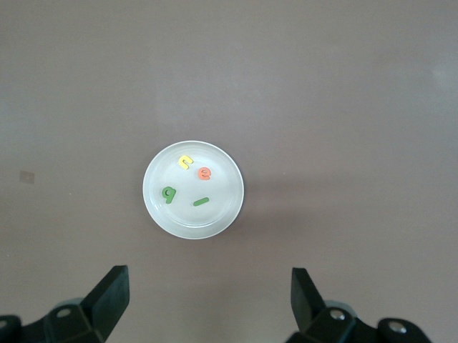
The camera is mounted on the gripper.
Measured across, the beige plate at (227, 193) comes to 20.0 cm.
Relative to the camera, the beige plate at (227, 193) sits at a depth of 56.0 cm.
